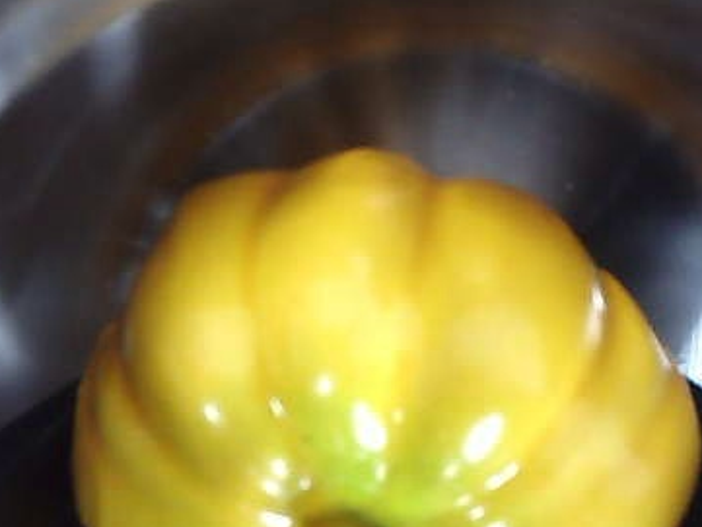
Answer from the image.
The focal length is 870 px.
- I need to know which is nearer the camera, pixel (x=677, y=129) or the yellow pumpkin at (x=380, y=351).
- the yellow pumpkin at (x=380, y=351)
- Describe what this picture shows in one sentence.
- A glossy yellow, ribbed object that looks like a pumpkin, with a touch of green near its center, sits against a dark, shiny, curved metallic surface.
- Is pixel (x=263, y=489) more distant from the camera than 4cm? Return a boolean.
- true
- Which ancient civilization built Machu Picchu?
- The Inca
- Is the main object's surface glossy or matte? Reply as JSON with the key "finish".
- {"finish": "glossy"}
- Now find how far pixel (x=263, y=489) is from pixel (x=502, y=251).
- 3.2cm
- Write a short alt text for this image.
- Close-up of a shiny yellow pumpkin-like object against a dark metallic background.
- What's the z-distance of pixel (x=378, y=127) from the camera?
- 15.2cm
